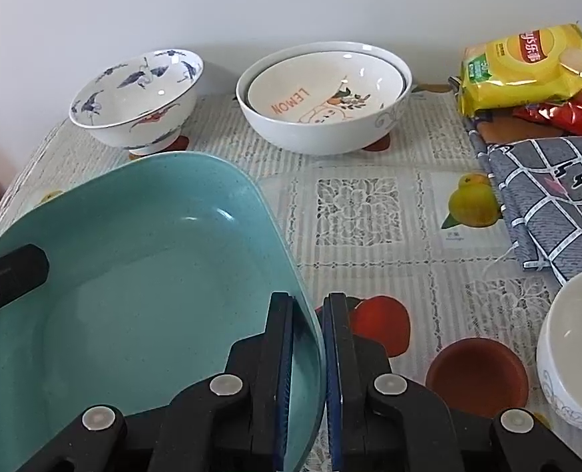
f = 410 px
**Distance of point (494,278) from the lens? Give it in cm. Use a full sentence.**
Along the camera's viewing axis, point (494,278) is 31.1 centimetres out.

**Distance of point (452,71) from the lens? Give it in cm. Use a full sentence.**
Along the camera's viewing axis, point (452,71) is 51.6 centimetres out.

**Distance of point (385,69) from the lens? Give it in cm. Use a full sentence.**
Along the camera's viewing axis, point (385,69) is 44.8 centimetres out.

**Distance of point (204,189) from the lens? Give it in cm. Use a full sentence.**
Along the camera's viewing axis, point (204,189) is 15.5 centimetres out.

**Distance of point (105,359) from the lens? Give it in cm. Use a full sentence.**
Along the camera's viewing axis, point (105,359) is 13.9 centimetres out.

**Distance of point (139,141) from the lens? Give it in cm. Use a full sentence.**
Along the camera's viewing axis, point (139,141) is 43.7 centimetres out.

